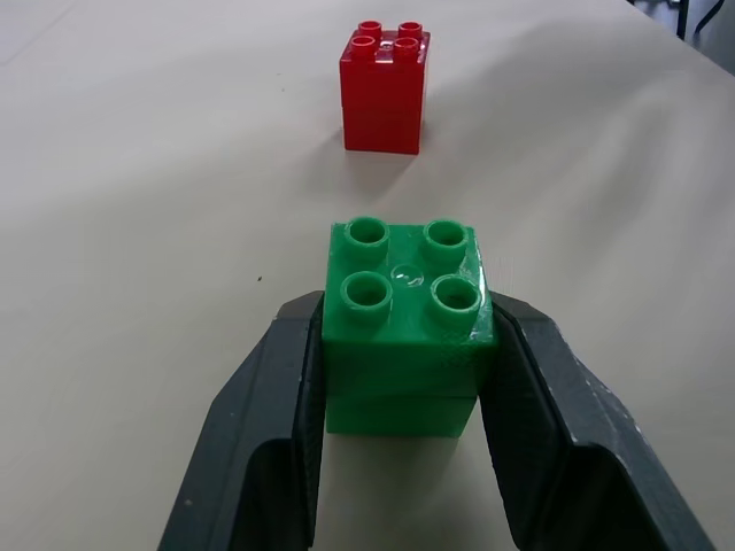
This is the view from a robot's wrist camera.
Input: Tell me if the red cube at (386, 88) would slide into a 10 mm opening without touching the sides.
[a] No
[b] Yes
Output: a
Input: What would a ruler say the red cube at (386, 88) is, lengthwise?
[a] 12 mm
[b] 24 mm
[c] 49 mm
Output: c
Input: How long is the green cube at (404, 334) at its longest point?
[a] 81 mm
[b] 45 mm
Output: b
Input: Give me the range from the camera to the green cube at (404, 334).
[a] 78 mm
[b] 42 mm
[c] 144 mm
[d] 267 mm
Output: a
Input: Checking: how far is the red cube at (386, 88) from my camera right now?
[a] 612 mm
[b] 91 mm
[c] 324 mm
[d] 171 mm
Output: d
